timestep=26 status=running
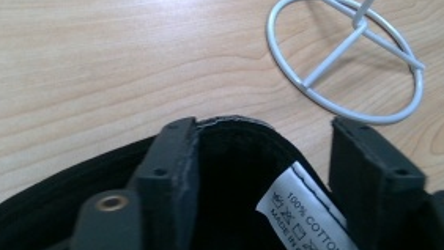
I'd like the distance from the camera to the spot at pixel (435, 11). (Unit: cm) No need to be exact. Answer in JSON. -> {"answer_cm": 35}
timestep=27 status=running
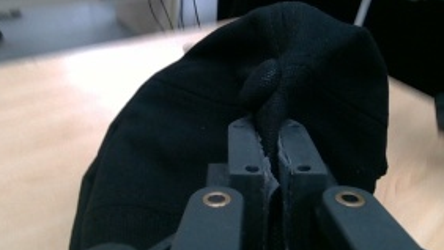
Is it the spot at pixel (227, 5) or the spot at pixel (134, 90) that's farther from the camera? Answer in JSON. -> {"answer": "spot at pixel (227, 5)"}
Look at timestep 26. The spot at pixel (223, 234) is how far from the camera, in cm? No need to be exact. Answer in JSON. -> {"answer_cm": 16}
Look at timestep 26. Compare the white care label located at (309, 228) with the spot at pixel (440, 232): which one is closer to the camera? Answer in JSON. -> {"answer": "spot at pixel (440, 232)"}
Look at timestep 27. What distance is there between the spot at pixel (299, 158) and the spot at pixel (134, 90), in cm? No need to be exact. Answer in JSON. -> {"answer_cm": 41}
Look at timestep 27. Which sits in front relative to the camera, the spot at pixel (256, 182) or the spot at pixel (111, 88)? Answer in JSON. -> {"answer": "spot at pixel (256, 182)"}
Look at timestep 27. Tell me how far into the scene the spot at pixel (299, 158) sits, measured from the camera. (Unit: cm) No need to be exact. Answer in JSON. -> {"answer_cm": 9}
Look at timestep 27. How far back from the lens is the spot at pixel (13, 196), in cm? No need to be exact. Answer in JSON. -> {"answer_cm": 30}
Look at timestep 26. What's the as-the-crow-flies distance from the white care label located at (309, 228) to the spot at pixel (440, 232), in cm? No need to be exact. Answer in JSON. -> {"answer_cm": 4}
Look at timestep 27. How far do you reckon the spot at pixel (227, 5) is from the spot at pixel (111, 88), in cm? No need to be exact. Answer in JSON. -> {"answer_cm": 125}
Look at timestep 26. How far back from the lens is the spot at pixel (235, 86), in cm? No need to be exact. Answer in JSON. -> {"answer_cm": 22}
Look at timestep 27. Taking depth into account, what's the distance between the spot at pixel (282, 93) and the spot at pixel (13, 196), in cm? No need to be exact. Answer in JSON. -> {"answer_cm": 28}
